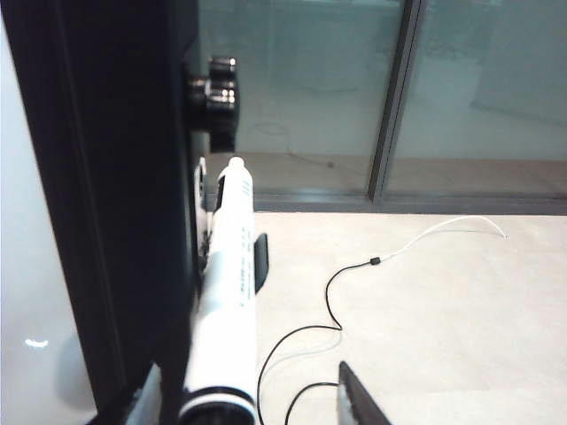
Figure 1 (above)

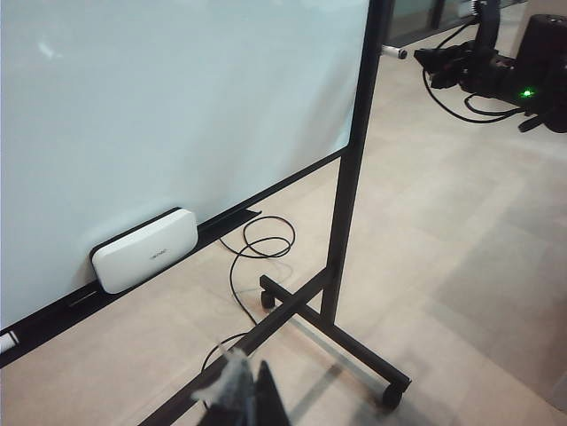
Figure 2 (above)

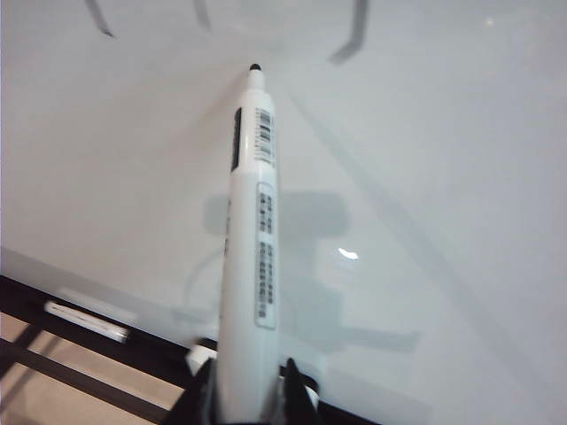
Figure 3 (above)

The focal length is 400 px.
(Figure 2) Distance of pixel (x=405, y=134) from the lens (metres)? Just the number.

2.46

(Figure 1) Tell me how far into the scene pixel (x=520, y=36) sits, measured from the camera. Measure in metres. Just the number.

1.58

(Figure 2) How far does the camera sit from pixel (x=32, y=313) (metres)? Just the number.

0.43

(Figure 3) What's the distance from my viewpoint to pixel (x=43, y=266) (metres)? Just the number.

0.44

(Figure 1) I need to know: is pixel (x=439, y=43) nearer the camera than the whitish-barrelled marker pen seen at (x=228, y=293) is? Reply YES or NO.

NO

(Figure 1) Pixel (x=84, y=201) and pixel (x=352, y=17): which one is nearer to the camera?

pixel (x=84, y=201)

